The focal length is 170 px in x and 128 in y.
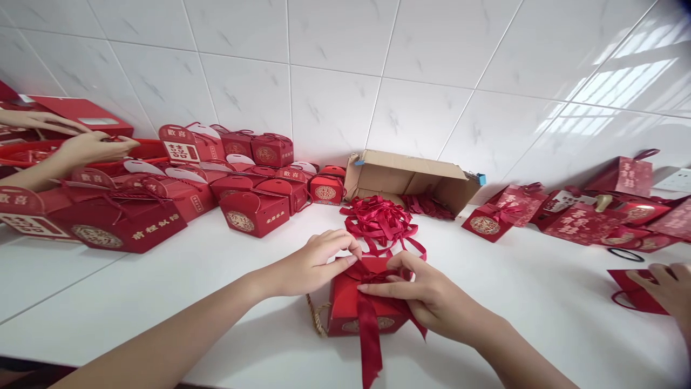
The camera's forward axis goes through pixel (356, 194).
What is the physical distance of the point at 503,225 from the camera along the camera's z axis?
433mm

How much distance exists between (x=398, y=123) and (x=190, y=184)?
1.888 ft

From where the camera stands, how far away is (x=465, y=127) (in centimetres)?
51.5

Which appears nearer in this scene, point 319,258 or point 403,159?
point 319,258

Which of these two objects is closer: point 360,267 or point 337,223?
point 360,267

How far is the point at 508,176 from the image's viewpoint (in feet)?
1.98

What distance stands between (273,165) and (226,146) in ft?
0.50

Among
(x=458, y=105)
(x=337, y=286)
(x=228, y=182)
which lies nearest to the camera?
(x=337, y=286)

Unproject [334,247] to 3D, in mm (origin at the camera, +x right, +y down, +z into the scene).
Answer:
(-26, 84, 205)

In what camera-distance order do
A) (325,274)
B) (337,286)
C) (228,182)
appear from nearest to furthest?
(325,274) → (337,286) → (228,182)

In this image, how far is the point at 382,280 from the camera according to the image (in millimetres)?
213

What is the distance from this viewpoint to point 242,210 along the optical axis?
32.1cm

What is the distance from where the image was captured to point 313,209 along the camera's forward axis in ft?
1.62

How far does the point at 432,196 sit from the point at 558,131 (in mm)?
429

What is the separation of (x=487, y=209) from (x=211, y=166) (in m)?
0.78

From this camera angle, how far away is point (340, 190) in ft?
1.65

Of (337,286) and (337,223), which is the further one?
(337,223)

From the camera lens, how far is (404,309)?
0.18 m

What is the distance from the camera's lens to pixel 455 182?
54.9cm

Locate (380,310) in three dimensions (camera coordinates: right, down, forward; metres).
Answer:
(0.026, 0.164, 0.183)

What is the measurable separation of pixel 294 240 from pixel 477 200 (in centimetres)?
71.7

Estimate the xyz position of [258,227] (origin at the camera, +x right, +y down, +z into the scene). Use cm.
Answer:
(-19.8, 8.8, 34.4)

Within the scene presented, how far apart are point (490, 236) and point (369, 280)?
1.448 ft
